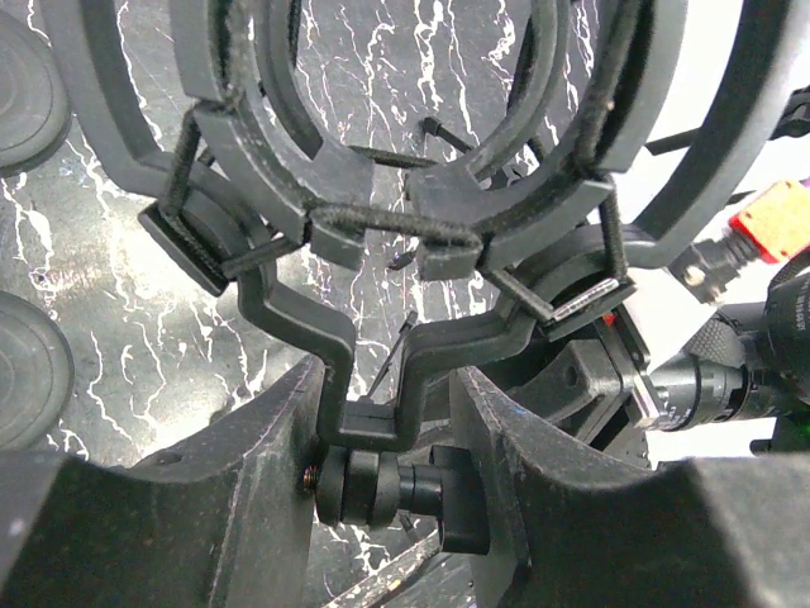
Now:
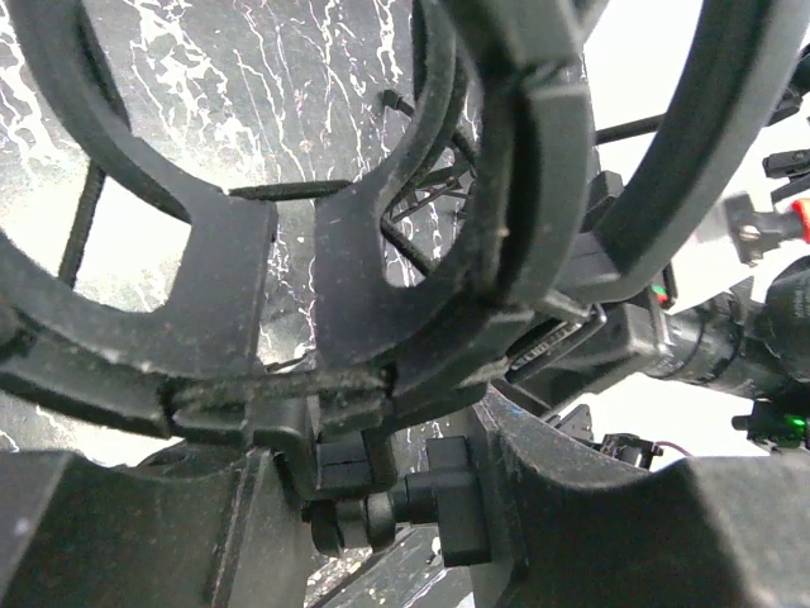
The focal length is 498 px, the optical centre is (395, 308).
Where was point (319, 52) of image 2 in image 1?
[362, 86]
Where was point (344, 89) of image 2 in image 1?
[386, 119]
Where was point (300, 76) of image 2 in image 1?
[344, 109]
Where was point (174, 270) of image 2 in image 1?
hidden
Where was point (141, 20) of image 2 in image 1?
hidden
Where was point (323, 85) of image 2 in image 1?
[365, 116]
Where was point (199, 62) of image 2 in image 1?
hidden
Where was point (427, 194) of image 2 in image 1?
hidden
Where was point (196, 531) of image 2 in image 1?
on the gripper
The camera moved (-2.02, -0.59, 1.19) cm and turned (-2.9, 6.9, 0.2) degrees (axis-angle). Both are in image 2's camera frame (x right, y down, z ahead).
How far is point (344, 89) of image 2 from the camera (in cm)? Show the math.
Match in image 1: (386, 119)
Lens distortion: small
Without the rotation = (386, 119) rotated by (2.9, -6.9, -0.2) degrees = (324, 88)
Parallax in x = 324 − 344 = -20 px
Pixels from centre = 324 − 395 = -71 px
Depth = (focal length × move right − pixels from centre × move ahead) / parallax = (498 × (-2.02) − (-71) × 1.19) / (-20) = (-1005.96 − (-84.49)) / (-20) = -921.47 / (-20) = 46.1 cm
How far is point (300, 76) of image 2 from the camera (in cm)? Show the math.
Match in image 1: (344, 109)
Lens distortion: small
Without the rotation = (344, 109) rotated by (2.9, -6.9, -0.2) degrees = (280, 75)
Parallax in x = 280 − 300 = -20 px
Pixels from centre = 280 − 395 = -115 px
Depth = (focal length × move right − pixels from centre × move ahead) / parallax = (498 × (-2.02) − (-115) × 1.19) / (-20) = (-1005.96 − (-136.85)) / (-20) = -869.11 / (-20) = 43.5 cm
